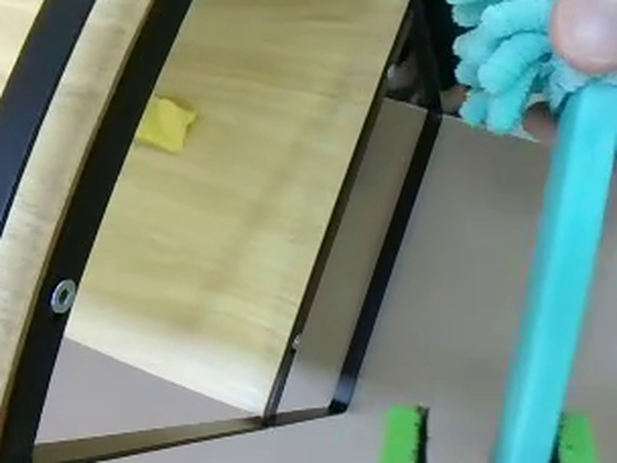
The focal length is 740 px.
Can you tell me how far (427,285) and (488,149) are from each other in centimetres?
9.6

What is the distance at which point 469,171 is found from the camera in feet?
1.53

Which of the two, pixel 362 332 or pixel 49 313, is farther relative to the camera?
pixel 362 332

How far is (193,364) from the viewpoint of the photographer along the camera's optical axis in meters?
0.33

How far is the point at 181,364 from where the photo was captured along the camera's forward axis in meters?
0.33

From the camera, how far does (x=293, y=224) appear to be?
32.3 centimetres

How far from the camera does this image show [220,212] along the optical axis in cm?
33.7

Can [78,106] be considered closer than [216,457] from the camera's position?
Yes

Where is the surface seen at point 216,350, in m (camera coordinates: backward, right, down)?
(-0.326, -0.042, 0.052)

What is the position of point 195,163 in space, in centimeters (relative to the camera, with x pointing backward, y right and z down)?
(-34.7, -5.4, -3.2)

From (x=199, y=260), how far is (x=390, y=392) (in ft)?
0.59

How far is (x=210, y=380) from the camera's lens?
0.33 meters

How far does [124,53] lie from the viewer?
0.511ft

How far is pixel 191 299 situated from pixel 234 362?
36mm

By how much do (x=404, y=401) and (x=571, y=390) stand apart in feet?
0.34

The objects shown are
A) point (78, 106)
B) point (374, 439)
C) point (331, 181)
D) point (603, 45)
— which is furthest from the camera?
point (374, 439)

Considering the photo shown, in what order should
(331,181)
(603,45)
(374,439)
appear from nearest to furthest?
(603,45) < (331,181) < (374,439)

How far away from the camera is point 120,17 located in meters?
0.16

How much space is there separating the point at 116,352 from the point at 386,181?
0.22 m

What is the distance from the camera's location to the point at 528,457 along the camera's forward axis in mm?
118

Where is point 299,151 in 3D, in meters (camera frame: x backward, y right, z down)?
(-0.328, -0.005, -0.035)

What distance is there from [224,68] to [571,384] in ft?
0.88

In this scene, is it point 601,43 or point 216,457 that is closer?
point 601,43
